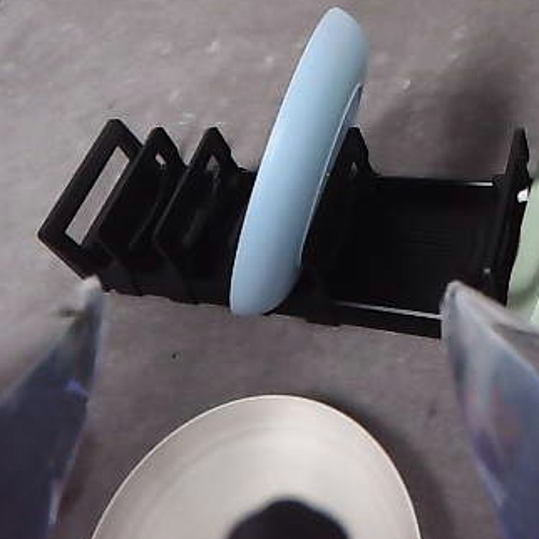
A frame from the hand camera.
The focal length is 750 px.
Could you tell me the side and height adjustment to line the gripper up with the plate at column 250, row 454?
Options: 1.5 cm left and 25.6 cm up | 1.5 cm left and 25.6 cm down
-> 1.5 cm left and 25.6 cm down
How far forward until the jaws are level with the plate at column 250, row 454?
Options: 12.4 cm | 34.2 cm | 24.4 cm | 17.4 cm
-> 24.4 cm
